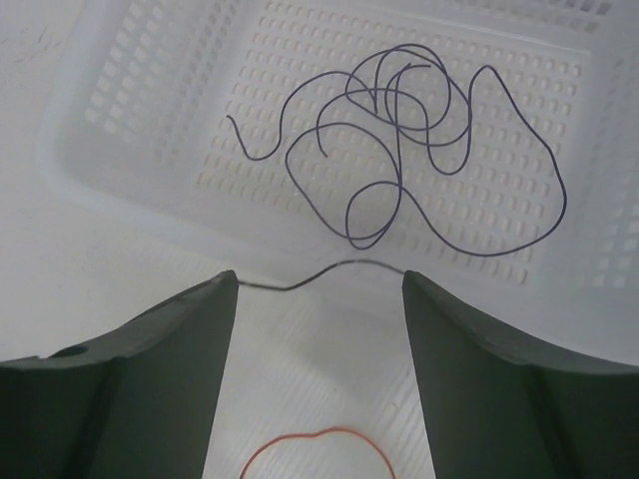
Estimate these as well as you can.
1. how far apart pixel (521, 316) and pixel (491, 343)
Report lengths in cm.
~21.0 cm
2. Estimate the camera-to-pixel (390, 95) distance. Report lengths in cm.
~30.3 cm
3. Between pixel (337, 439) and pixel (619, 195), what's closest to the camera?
Pixel (619, 195)
